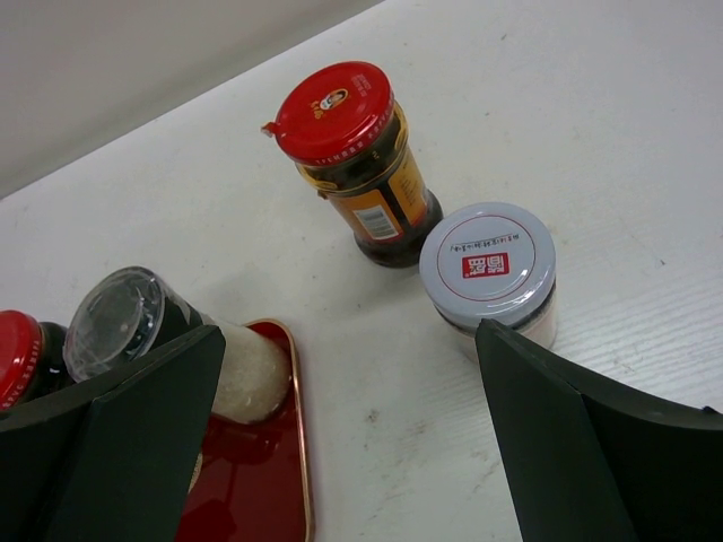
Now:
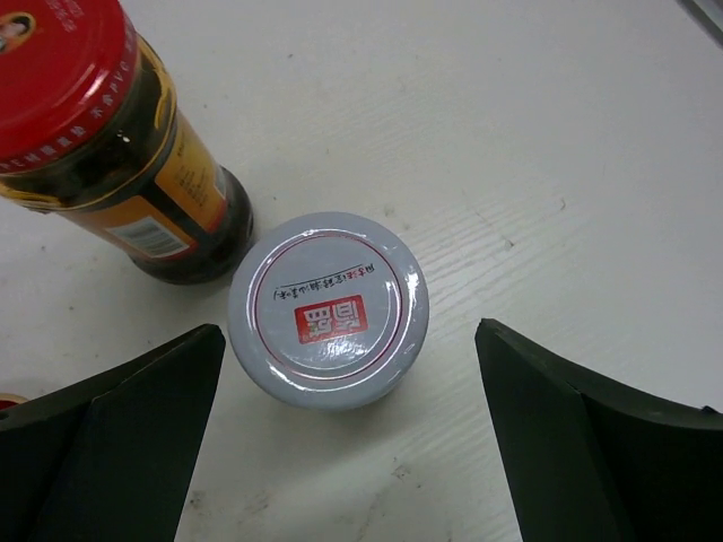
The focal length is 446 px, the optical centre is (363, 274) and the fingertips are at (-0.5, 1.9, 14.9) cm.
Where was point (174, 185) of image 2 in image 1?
[398, 187]
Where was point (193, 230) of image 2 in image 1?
[403, 222]
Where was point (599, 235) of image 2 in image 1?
out of view
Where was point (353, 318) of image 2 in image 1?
[500, 266]
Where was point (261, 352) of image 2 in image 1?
[438, 281]
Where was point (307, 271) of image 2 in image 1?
[474, 236]
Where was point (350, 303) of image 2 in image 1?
[499, 257]
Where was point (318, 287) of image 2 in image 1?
[479, 246]
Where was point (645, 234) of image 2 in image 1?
out of view
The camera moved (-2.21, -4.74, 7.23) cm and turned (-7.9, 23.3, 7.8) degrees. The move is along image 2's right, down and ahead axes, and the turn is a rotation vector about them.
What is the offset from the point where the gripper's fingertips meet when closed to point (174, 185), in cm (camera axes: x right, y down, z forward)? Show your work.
In image 1: (398, 187)
Lens distortion: small
Without the rotation = (398, 187) rotated by (7.9, -23.3, -7.8) degrees = (191, 122)
Disparity in y = 122 - 185 = -63 px
Pixels from centre = 122 - 274 = -152 px
Depth = (focal length * move down - pixels from centre * move ahead) / disparity = (446 * (-4.74) - (-152) * 7.23) / (-63) = (-2114.04 - (-1098.96)) / (-63) = -1015.08 / (-63) = 16.1 cm
Right of the camera = (x - centre x) * depth / focal length = (174 - 363) * 16.1 / 446 = -6.8 cm
Down from the camera = (y - centre y) * depth / focal length = (185 - 274) * 16.1 / 446 = -3.2 cm
Offset = (right, down, depth) - fingertips = (-6.8, -3.2, 16.1) - (-0.5, 1.9, 14.9) = (-6.3, -5.1, 1.2) cm
Between the fingers? no
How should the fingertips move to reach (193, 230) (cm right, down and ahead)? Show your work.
In image 1: (403, 222)
Lens distortion: small
Without the rotation = (403, 222) rotated by (7.9, -23.3, -7.8) degrees = (203, 161)
Disparity in y = 161 - 230 = -69 px
Pixels from centre = 161 - 274 = -113 px
Depth = (focal length * move down - pixels from centre * move ahead) / disparity = (446 * (-4.74) - (-113) * 7.23) / (-69) = (-2114.04 - (-816.99)) / (-69) = -1297.05 / (-69) = 18.8 cm
Right of the camera = (x - centre x) * depth / focal length = (193 - 363) * 18.8 / 446 = -7.2 cm
Down from the camera = (y - centre y) * depth / focal length = (230 - 274) * 18.8 / 446 = -1.9 cm
Offset = (right, down, depth) - fingertips = (-7.2, -1.9, 18.8) - (-0.5, 1.9, 14.9) = (-6.7, -3.8, 3.9) cm
Between the fingers? no
